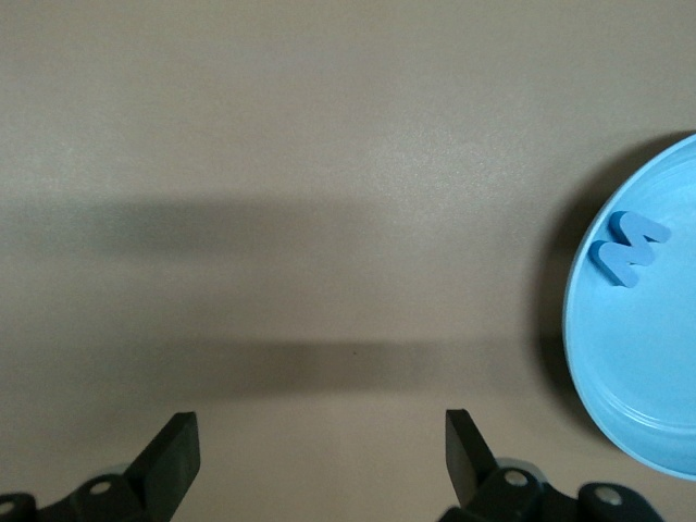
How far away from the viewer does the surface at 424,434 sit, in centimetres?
25

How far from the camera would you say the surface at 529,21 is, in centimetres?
22

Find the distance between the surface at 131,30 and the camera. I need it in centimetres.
21

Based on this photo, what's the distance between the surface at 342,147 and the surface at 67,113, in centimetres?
14

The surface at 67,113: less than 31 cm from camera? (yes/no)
Yes.

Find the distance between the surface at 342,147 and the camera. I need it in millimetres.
224

